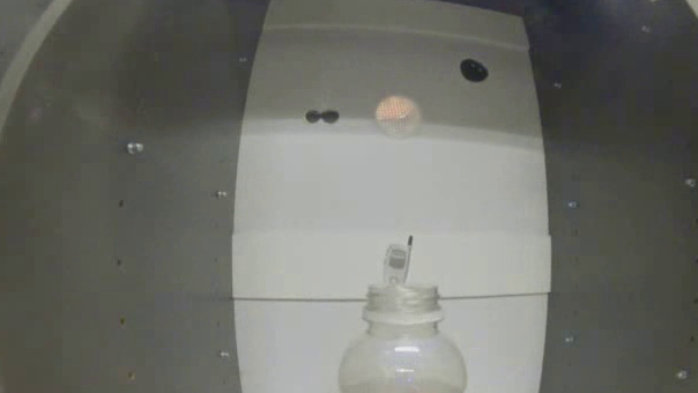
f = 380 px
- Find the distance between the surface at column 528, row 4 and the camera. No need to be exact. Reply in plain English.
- The range from the camera to the surface at column 528, row 4 is 41 cm.
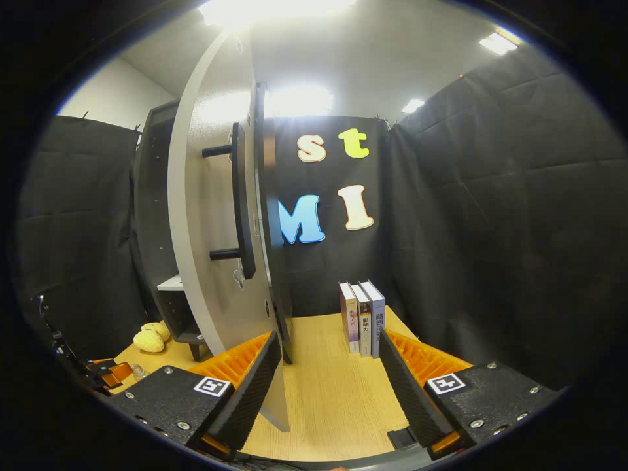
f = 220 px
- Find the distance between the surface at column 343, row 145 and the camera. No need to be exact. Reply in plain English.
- The range from the camera to the surface at column 343, row 145 is 42 cm.
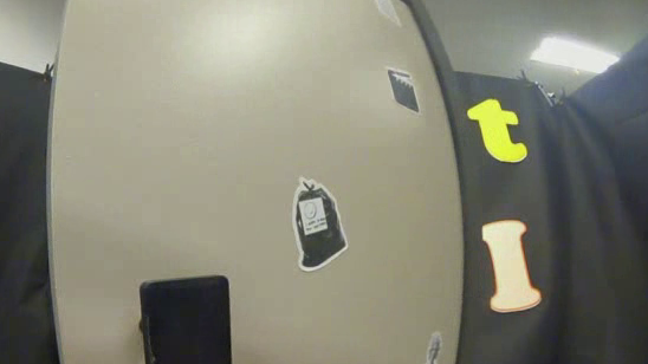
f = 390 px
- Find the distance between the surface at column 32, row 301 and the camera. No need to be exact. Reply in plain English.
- The range from the camera to the surface at column 32, row 301 is 34 cm.
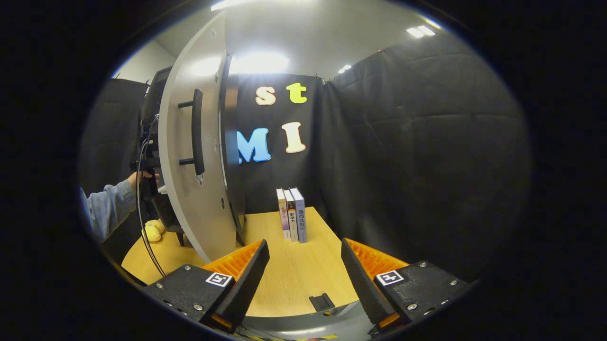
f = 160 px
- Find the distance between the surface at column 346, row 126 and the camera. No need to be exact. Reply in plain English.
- The range from the camera to the surface at column 346, row 126 is 35 cm.
